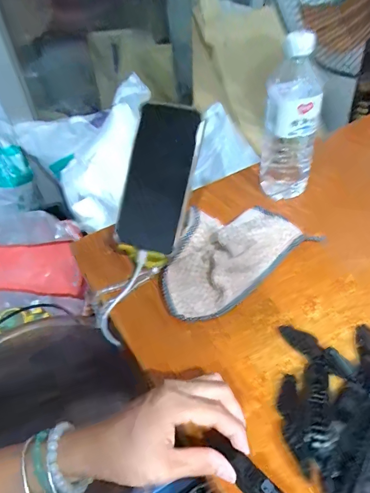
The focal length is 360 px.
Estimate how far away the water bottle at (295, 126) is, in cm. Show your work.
Edge pixels: (300, 30), (286, 199)
Real span ≈ 23.6 cm
Apparent span = √((300 - 286)² + (199 - 30)²) = 170 px
Distance = focal length · real span / apparent span = 360 · 23.6 / 170 = 50.0 cm
